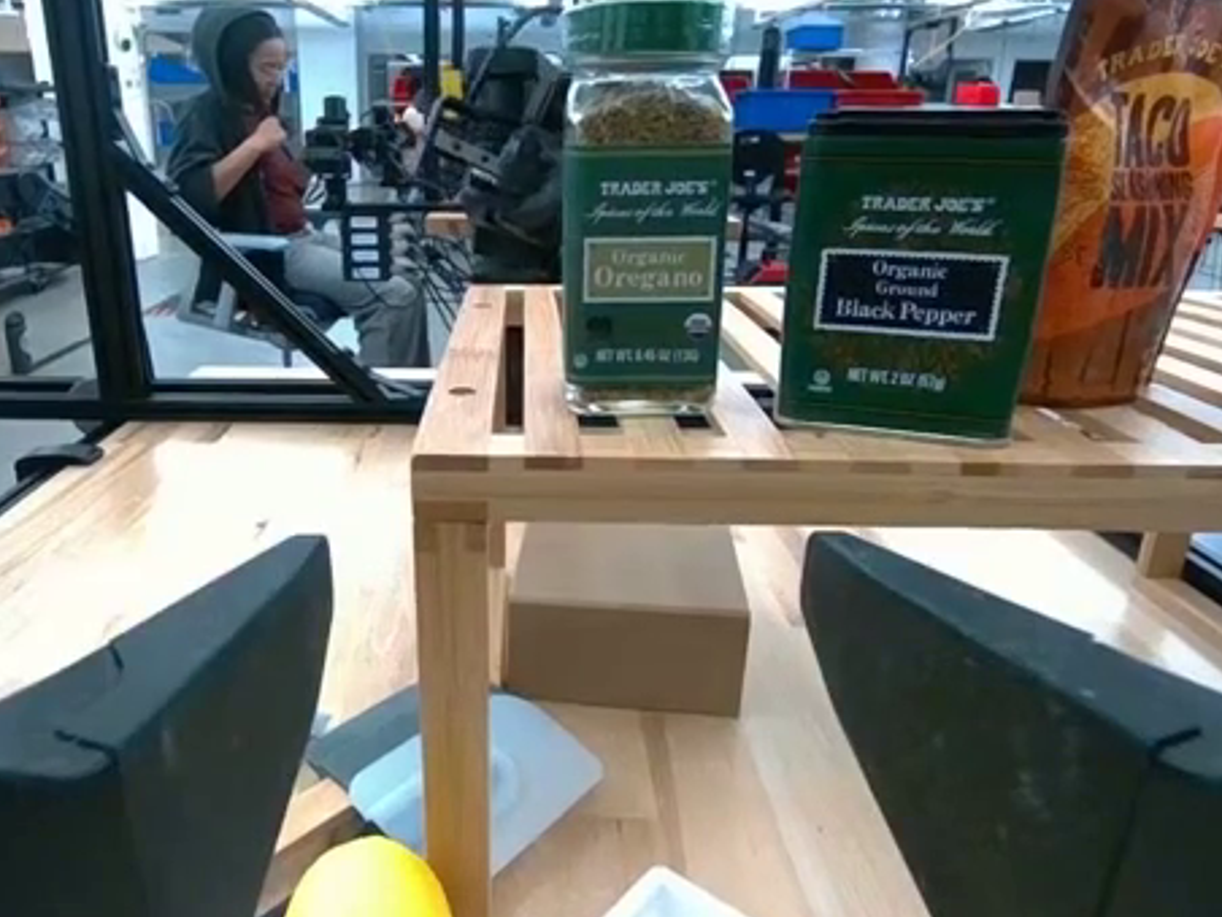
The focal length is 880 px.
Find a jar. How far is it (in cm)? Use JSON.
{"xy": [647, 196], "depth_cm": 22.3}
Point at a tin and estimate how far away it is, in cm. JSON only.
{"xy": [920, 261], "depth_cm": 22.3}
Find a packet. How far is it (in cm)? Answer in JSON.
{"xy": [1155, 171], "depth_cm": 24.0}
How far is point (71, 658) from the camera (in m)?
0.43
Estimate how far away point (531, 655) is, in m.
0.39
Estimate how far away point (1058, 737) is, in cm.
6.6
